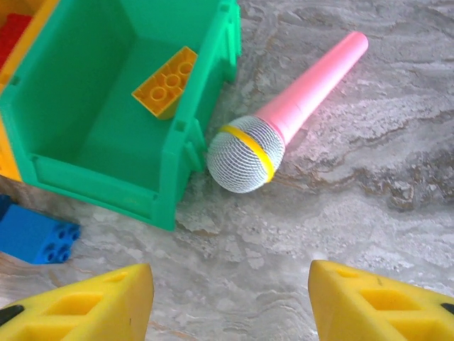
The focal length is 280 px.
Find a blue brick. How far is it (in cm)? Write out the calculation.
Position in the image: (35, 234)
Opposite edges: (21, 259), (40, 214)
Size in pixels = sqrt((40 - 21)^2 + (259 - 214)^2) = 49 px
Real size ≈ 3.2 cm
Depth = focal length * real size / size in pixels = 280 * 3.2 / 49 = 18.3 cm
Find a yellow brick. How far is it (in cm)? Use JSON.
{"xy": [164, 80], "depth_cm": 22.9}
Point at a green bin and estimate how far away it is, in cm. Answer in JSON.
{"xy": [106, 181], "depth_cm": 18.3}
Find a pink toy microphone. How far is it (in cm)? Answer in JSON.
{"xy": [284, 121], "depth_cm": 19.8}
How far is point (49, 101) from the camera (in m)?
0.195
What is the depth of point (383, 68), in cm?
24.8
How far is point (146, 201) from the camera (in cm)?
18.3
